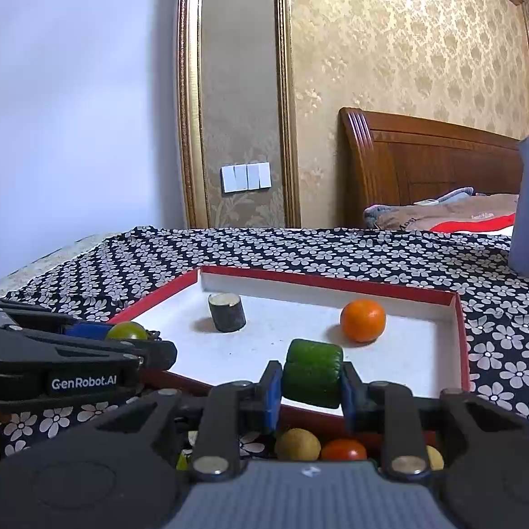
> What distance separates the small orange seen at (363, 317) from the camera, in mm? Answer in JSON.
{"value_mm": 303}
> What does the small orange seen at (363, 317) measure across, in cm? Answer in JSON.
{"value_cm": 4.2}
